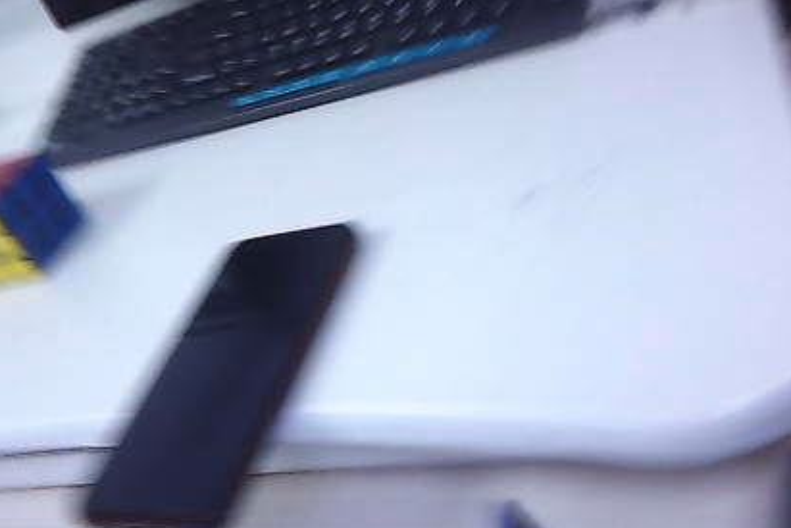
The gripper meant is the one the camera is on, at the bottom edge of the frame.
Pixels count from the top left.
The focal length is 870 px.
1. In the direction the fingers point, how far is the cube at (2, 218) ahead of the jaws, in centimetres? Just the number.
35.2
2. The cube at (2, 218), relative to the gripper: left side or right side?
left
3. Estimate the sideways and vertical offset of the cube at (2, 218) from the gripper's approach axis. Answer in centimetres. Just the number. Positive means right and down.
(-16.0, 20.3)
